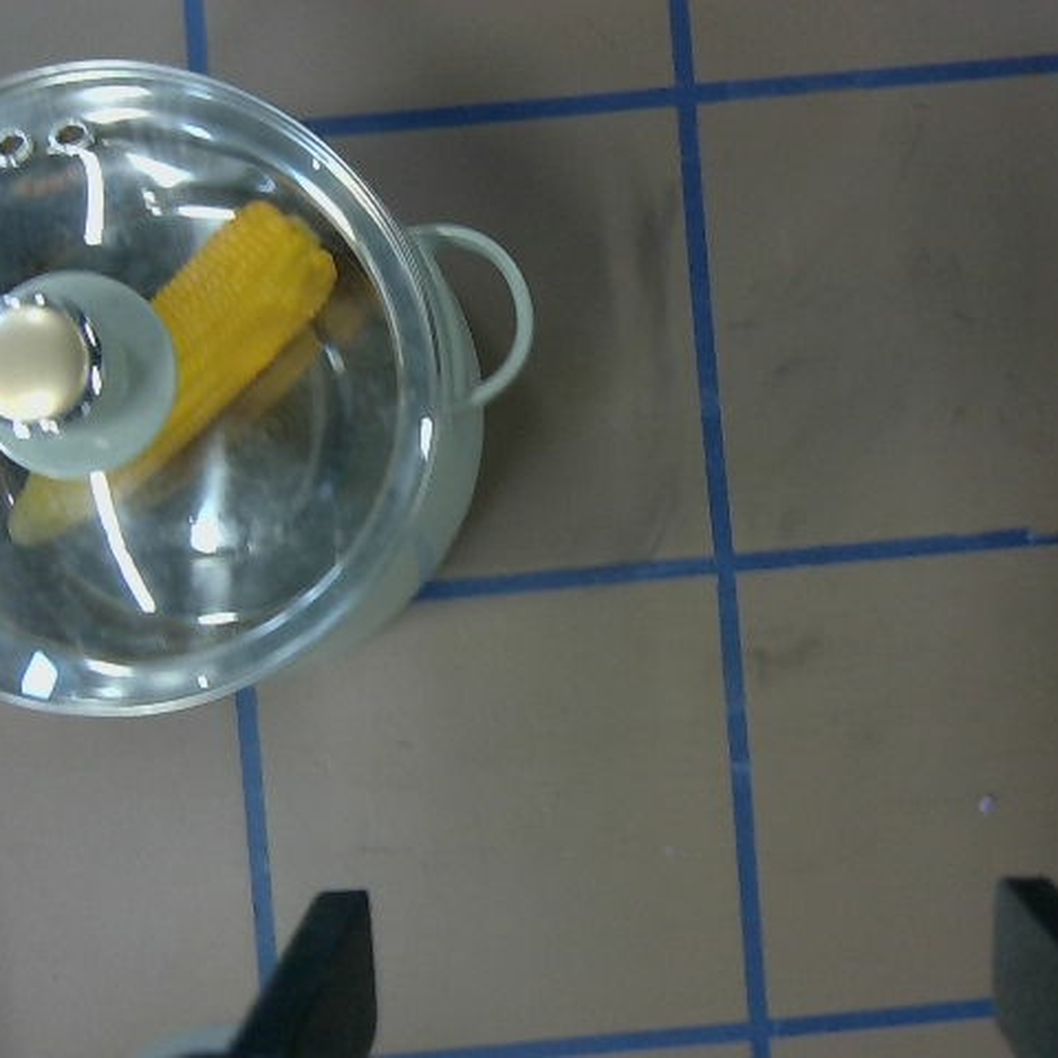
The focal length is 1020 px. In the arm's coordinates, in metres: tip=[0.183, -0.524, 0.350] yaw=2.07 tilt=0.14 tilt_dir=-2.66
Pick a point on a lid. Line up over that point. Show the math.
Lid: pixel (166, 358)
Spot straight below the gripper: (626, 676)
Offset right in the picture ≈ -0.156 m
Offset up in the picture ≈ 0.125 m
Picture right, in the arm's axes = (cos(yaw), sin(yaw)) = (cos(2.07), sin(2.07)) = (-0.479, 0.878)
Picture up, in the arm's axes = (-sin(yaw), cos(yaw)) = (-0.878, -0.479)
Move = offset right × picture right + offset up × picture up = -0.156 × (-0.479, 0.878) + 0.125 × (-0.878, -0.479) = (-0.035, -0.197) m
Target = tip + move = (0.183, -0.524) + (-0.035, -0.197) = (0.148, -0.721) m
Distance to move = √((-0.035)² + (-0.197)²) = 0.200 m
Already lined up (within 0.02 m)? 0.200 ≥ 0.02, so no
